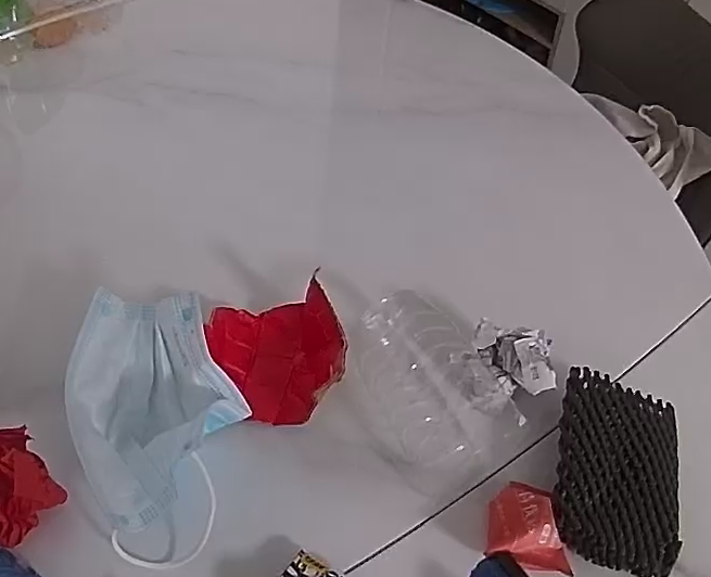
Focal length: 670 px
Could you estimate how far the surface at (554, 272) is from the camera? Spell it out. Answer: Fifty-four centimetres
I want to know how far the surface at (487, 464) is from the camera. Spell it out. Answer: Forty-one centimetres
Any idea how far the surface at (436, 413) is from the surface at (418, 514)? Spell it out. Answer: Seven centimetres
